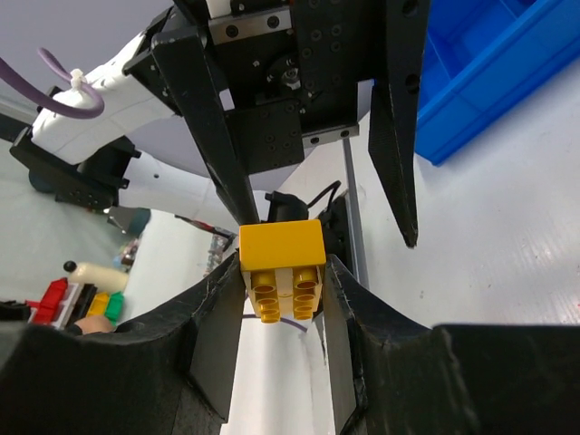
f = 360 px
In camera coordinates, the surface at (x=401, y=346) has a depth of 4.3 centimetres.
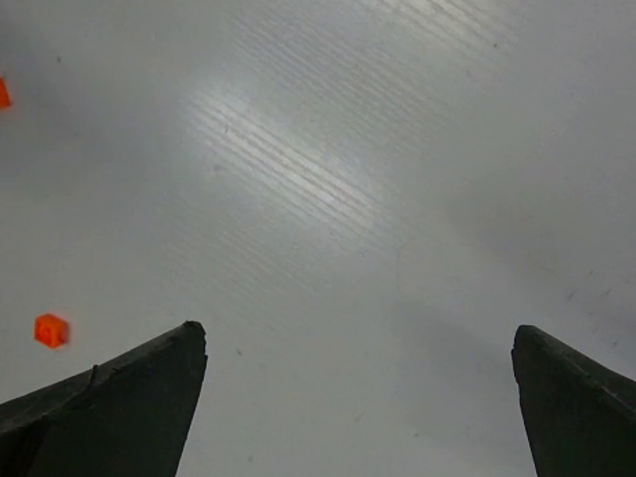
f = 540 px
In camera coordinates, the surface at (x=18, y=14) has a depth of 31.1 centimetres.
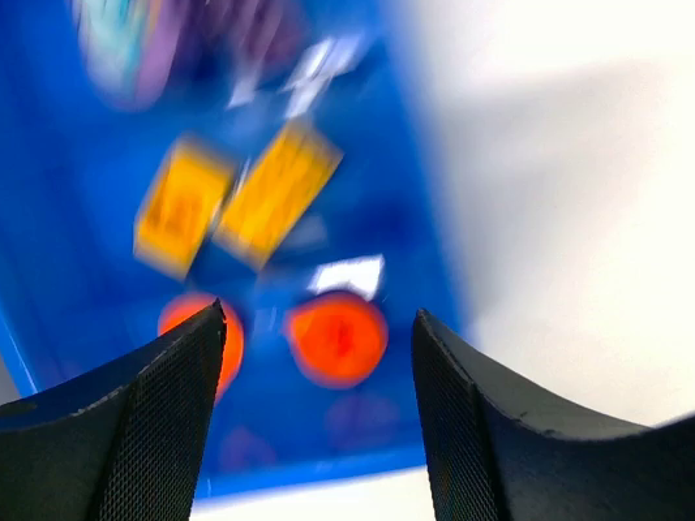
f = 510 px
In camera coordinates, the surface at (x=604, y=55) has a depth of 25.4 centimetres.
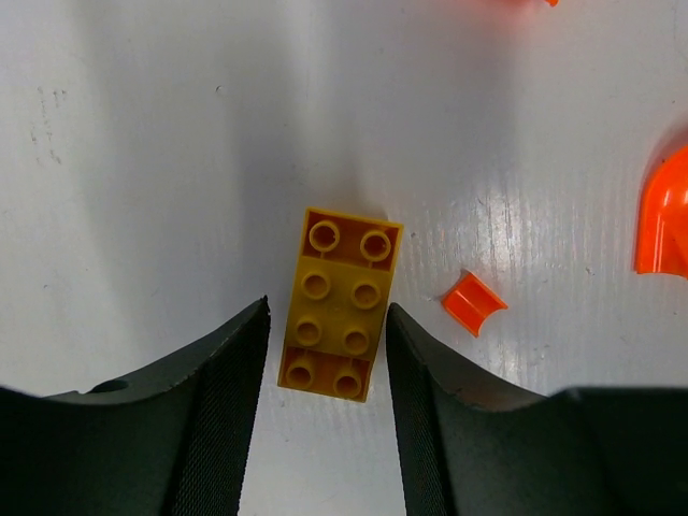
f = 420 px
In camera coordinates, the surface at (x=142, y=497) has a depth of 6.4 centimetres.
